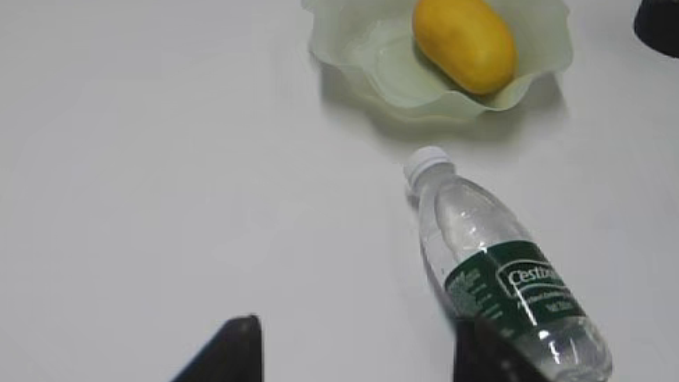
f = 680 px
**On which side of the bottle at (487, 263), right or left as the camera sees it, should a brace go so it doesn't tip when the gripper pushes it sideways?**
right

**Scanning the photo from its left edge to its right, does the centre come after or before the mango?**
before

**Cutting the print down the middle and keeping only the right piece, would you still have most of the mango?**
yes

**From the camera's view, is it false that the white cap at (429, 156) is to the right of the gripper?**
no

**Taking image rows numbered from the top, is the row of the white cap at (429, 156) minus the row of the mango negative or positive?**
positive

